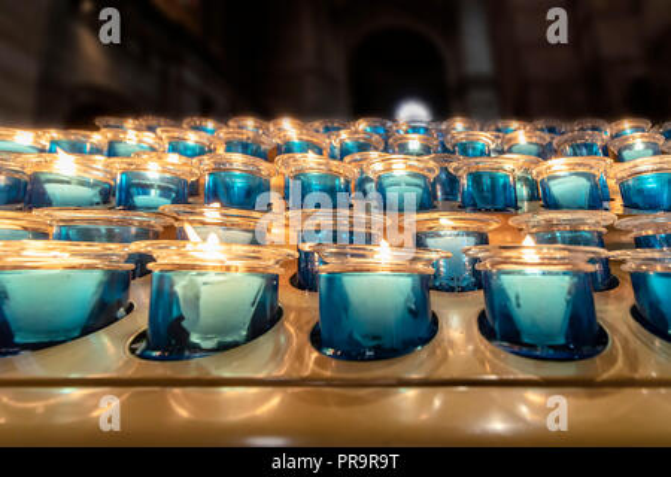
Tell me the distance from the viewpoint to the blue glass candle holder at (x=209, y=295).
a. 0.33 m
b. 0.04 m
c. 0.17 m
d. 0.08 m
c
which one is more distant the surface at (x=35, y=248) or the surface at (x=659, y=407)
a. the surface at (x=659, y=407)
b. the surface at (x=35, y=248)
b
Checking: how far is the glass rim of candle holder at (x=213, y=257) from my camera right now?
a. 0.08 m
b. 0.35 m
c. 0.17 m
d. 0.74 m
c
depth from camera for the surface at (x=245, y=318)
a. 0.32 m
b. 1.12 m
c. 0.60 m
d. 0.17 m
d
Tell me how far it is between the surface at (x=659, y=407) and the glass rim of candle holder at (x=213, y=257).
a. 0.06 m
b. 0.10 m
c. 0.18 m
c
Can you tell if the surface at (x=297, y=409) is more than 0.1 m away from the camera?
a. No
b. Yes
b
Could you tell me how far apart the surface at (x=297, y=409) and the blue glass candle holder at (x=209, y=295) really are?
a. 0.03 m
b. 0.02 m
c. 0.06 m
c
